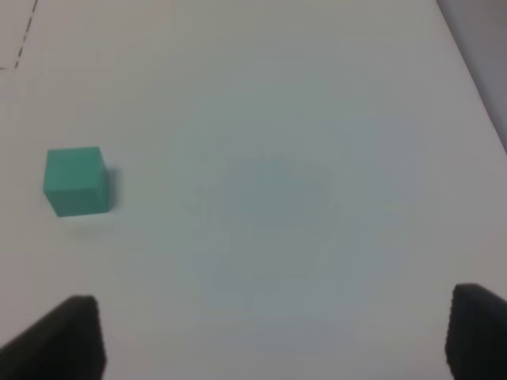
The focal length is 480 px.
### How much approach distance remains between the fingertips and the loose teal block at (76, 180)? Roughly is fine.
Something like 26 centimeters.

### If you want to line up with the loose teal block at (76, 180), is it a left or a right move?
Pretty sure it's left.

